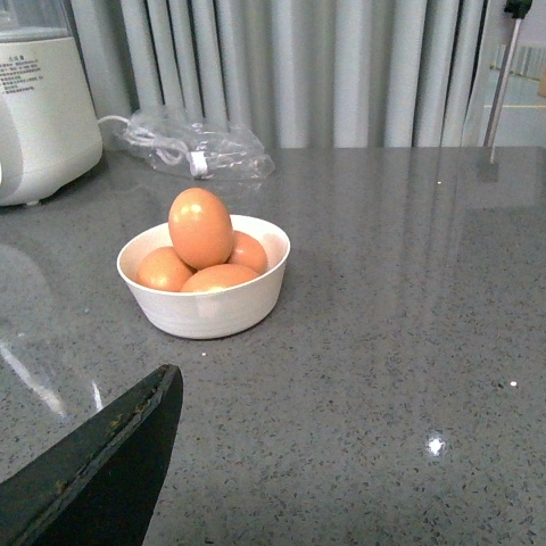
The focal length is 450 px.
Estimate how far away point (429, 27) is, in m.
0.660
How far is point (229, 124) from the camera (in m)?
0.710
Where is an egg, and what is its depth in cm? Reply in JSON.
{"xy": [199, 228], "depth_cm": 30.1}
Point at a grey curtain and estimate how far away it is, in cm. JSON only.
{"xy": [300, 68], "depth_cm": 69.3}
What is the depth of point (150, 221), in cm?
48.9
